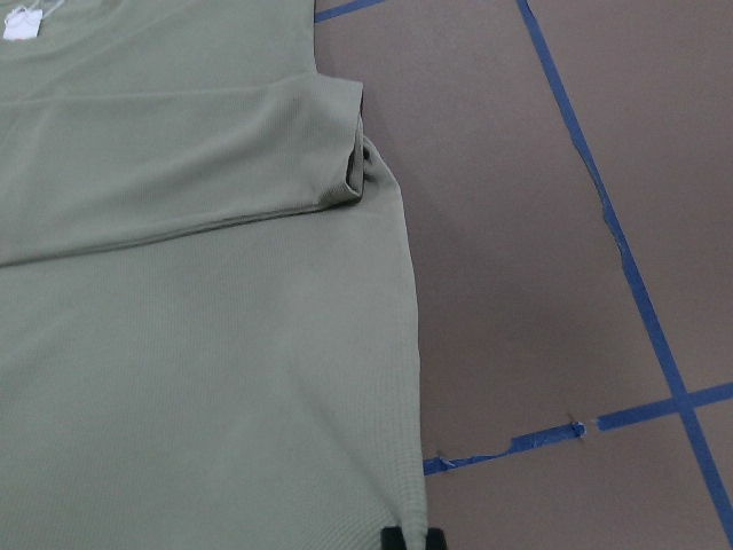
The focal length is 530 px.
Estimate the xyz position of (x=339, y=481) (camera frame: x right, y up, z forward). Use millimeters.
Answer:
(-17, -124, 314)

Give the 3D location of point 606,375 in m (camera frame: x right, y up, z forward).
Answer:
(0.172, -0.073, 0.381)

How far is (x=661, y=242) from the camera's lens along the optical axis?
0.399 metres

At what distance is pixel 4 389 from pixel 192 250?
171 mm

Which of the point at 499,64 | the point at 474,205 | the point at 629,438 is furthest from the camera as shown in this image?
the point at 499,64

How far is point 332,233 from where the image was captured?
1.379 feet

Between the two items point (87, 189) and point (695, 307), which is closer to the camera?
point (695, 307)

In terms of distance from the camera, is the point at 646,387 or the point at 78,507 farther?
the point at 646,387

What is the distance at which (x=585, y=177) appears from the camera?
0.420 metres

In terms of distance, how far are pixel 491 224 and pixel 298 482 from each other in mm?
240

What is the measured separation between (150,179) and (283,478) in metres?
0.282

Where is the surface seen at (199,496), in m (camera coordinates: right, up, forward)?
(-0.110, -0.146, 0.346)

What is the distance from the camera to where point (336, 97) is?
46.3 centimetres

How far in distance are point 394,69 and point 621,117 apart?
194 mm

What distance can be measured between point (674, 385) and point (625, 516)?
0.096m

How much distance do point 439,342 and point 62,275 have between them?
1.065 ft

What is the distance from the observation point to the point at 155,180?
0.462m

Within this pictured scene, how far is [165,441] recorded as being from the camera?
1.190 feet

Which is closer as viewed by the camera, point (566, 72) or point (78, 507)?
point (78, 507)

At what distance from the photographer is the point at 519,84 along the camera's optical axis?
1.474 ft

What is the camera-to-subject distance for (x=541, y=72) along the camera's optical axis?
44.9cm

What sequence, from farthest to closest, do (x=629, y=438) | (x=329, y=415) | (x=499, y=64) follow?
1. (x=499, y=64)
2. (x=629, y=438)
3. (x=329, y=415)

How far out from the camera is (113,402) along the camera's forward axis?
14.84 inches
